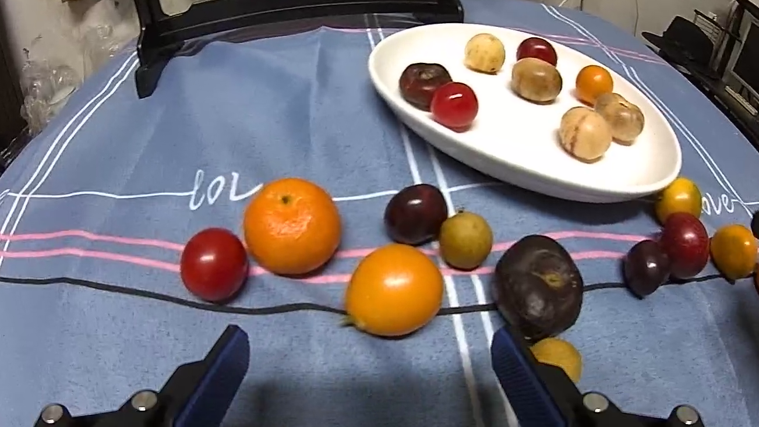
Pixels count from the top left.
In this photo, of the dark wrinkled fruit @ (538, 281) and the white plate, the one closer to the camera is the dark wrinkled fruit.
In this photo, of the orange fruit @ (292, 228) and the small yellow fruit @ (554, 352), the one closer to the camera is the small yellow fruit.
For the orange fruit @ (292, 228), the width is 4.3 cm.
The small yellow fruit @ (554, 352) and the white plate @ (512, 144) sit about 15.0 cm from each other.
